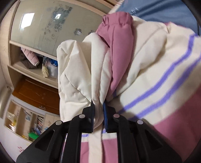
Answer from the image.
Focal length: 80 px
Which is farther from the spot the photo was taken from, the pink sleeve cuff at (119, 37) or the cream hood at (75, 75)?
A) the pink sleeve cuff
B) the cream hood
B
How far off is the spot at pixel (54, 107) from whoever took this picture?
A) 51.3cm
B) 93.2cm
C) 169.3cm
C
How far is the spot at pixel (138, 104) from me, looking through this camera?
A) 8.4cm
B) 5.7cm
A
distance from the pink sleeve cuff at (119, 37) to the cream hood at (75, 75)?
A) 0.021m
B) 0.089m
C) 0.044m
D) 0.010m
B
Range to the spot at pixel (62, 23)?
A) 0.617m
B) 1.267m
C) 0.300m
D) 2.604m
A
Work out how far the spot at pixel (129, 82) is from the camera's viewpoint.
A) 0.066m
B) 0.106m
B
